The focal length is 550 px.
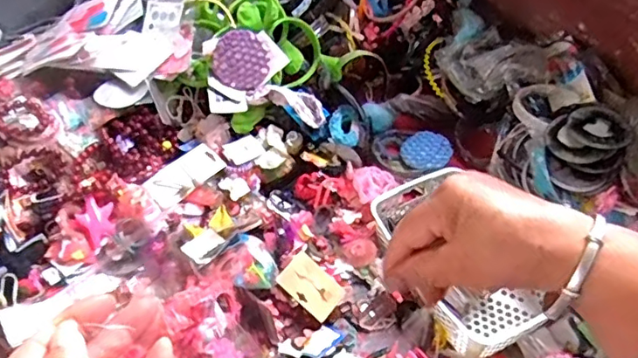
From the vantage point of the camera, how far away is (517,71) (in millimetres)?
1074

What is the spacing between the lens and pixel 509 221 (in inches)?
11.76

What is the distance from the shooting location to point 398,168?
1096 mm

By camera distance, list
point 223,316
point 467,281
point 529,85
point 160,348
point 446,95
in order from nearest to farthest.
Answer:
point 160,348 < point 467,281 < point 223,316 < point 529,85 < point 446,95

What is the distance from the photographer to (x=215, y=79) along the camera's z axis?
0.958 m

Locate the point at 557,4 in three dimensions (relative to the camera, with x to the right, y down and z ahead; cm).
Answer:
(52.5, -38.5, 121.1)

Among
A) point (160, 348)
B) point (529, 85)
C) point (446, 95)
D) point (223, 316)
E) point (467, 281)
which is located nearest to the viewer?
point (160, 348)

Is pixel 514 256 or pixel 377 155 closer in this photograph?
pixel 514 256

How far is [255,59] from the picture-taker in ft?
3.171

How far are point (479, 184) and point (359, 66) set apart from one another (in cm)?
93.6

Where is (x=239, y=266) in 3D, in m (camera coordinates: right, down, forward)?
(-0.118, 0.129, 0.808)

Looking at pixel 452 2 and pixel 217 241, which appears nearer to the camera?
pixel 217 241

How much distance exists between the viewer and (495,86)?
1074 millimetres

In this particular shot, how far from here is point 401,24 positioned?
45.61 inches

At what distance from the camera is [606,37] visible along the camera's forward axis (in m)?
1.144

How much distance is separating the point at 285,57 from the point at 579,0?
25.99 inches

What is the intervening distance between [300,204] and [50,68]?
51.1 cm

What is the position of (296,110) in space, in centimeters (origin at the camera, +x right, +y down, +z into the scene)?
(-4.0, -12.4, 99.5)

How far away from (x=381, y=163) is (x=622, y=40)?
0.553 metres

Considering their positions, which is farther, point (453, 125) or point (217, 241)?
point (453, 125)

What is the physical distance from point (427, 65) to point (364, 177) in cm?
32.6

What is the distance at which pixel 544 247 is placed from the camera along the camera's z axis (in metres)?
0.291

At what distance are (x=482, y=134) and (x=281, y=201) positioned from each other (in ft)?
1.491
